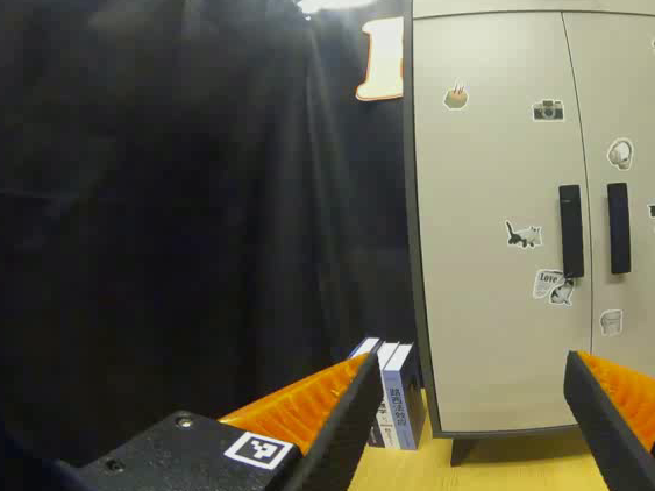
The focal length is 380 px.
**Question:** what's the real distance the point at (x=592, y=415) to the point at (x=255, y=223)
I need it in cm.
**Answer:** They're about 81.4 centimetres apart.

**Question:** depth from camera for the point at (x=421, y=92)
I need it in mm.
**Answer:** Maybe 493 millimetres.

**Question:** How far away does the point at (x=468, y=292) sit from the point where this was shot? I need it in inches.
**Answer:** The point at (x=468, y=292) sits about 19.9 inches away.

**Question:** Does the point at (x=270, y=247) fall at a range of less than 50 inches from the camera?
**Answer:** yes

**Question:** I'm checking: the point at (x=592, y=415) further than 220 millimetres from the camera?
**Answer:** no

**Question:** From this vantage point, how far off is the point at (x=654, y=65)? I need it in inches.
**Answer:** It's about 13.1 inches away.

